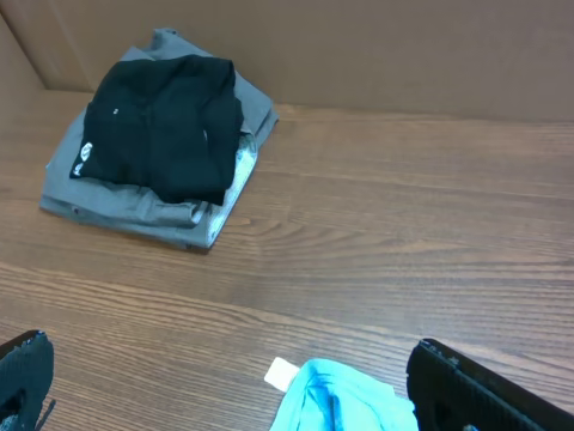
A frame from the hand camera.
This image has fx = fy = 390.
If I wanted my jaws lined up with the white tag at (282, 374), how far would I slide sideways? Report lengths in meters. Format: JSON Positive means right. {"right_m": 0.048}
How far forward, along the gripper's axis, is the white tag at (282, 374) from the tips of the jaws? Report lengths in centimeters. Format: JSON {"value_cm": 19.9}
